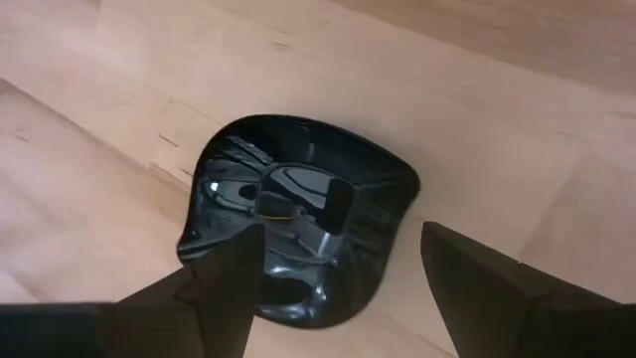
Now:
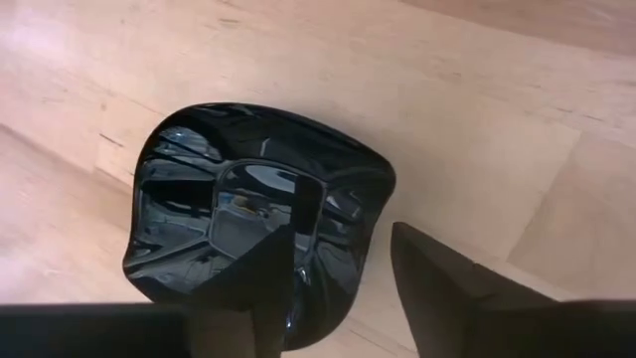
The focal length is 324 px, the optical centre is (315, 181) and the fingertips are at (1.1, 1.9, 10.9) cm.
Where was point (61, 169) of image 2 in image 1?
[120, 163]
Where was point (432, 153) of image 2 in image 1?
[452, 165]
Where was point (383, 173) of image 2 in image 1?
[409, 180]
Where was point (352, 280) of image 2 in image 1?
[376, 274]
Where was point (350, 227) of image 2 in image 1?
[376, 226]
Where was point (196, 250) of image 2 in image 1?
[241, 239]
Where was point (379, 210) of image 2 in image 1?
[403, 212]
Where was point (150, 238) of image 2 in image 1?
[202, 226]
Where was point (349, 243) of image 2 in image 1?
[375, 240]
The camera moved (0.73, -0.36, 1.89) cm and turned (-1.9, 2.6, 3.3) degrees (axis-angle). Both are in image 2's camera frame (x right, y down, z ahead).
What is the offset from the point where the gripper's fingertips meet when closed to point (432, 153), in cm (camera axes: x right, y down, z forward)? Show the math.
In image 1: (452, 165)
Lens distortion: small
Corrected for the turn = (452, 165) rotated by (1.9, -2.6, -3.3) degrees = (434, 147)
Shift in y = 147 - 153 = -6 px, too small to triangulate
Depth: about 10.6 cm
Right of the camera = (x - centre x) * depth / focal length = (432 - 315) * 10.6 / 324 = 3.8 cm
Down from the camera = (y - centre y) * depth / focal length = (153 - 181) * 10.6 / 324 = -0.9 cm
From the fingertips = (right, down, depth) - fingertips = (3.8, -0.9, 10.6) - (1.1, 1.9, 10.9) = (2.7, -2.8, -0.3) cm
Would the fingertips close on that exact spot? no
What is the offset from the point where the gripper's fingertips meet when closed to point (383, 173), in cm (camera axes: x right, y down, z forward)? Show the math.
In image 1: (409, 180)
Lens distortion: small, but the shift is too small to rely on once the turn is undone
Depth: about 9.1 cm
Right of the camera = (x - centre x) * depth / focal length = (383 - 315) * 9.1 / 324 = 1.9 cm
Down from the camera = (y - centre y) * depth / focal length = (173 - 181) * 9.1 / 324 = -0.2 cm
From the fingertips = (right, down, depth) - fingertips = (1.9, -0.2, 9.1) - (1.1, 1.9, 10.9) = (0.8, -2.1, -1.8) cm
Would the fingertips close on that exact spot? no
